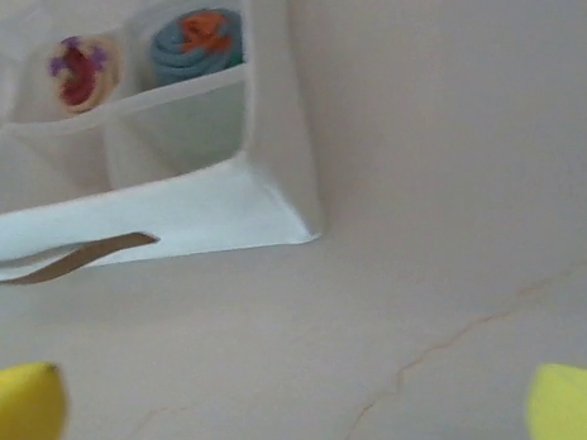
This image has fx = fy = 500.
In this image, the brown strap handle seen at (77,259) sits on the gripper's left.
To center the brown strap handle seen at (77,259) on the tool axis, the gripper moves 117 mm to the left and 70 mm down.
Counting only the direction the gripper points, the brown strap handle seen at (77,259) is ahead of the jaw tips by 156 mm.
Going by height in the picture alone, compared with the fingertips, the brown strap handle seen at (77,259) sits higher.
